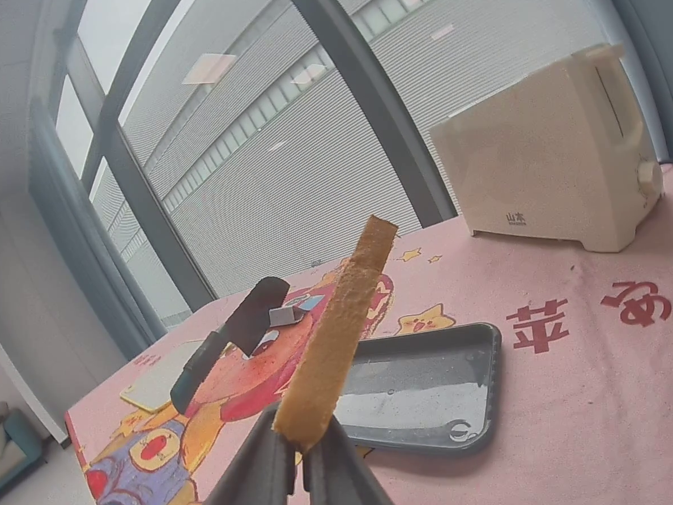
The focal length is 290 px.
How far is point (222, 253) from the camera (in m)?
1.553
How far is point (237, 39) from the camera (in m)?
0.937
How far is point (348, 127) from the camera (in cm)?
87.3
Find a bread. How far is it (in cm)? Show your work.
Pixel: (335, 337)
Endpoints: (318, 324), (358, 343)
Span in the image = √((358 − 318)² + (343 − 324)²) = 44 px
True span ≈ 1.1 cm
Depth = focal length × true span / span in the image = 290 × 1.1 / 44 = 7.2 cm
